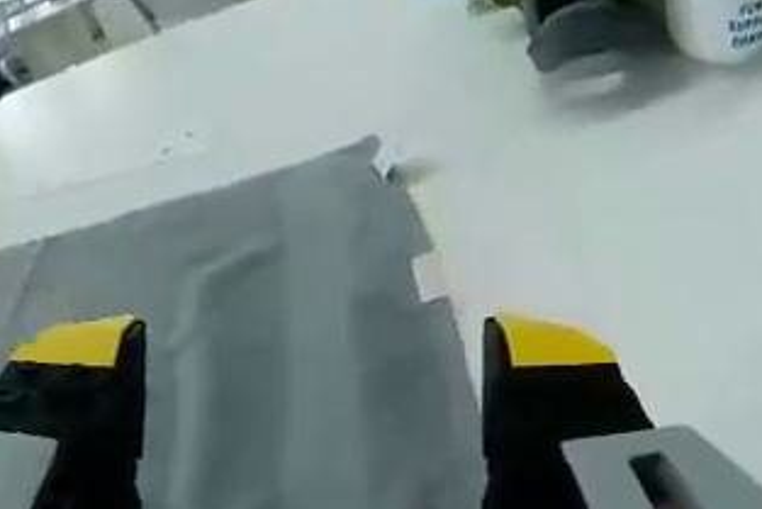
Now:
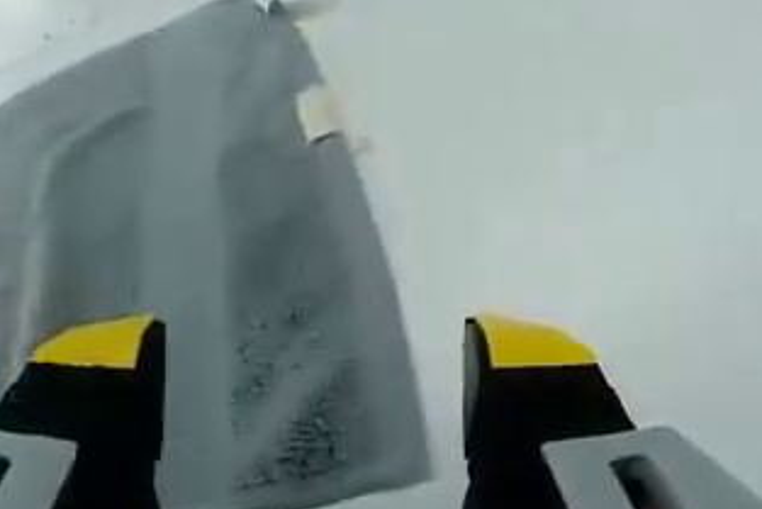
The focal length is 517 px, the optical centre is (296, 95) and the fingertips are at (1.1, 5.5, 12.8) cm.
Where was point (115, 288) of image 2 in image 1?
[267, 404]
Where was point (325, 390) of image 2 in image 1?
[431, 480]
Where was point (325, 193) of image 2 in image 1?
[437, 346]
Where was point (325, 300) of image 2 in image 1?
[432, 420]
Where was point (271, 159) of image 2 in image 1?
[393, 310]
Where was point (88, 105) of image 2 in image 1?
[224, 237]
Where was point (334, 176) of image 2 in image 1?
[444, 333]
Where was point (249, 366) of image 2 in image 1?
[376, 464]
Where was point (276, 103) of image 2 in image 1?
[395, 261]
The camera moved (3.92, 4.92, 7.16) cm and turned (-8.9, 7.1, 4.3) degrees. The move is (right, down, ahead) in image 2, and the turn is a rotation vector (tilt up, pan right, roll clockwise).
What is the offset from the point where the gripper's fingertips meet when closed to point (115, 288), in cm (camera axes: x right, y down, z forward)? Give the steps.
Match in image 1: (267, 404)
Lens distortion: too large to triangulate
Estimated depth ≈ 19.8 cm
Right of the camera ≈ -7.7 cm
Down from the camera ≈ 8.2 cm
Offset = (right, down, depth) - fingertips = (-7.7, 8.2, 19.8) - (1.1, 5.5, 12.8) = (-8.8, 2.7, 7.0) cm
Between the fingers? no
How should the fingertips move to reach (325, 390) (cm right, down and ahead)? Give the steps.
Match in image 1: (431, 480)
Lens distortion: too large to triangulate
Estimated depth ≈ 13.8 cm
Right of the camera ≈ 0.8 cm
Down from the camera ≈ 8.9 cm
Offset = (right, down, depth) - fingertips = (0.8, 8.9, 13.8) - (1.1, 5.5, 12.8) = (-0.3, 3.4, 1.0) cm
Between the fingers? no
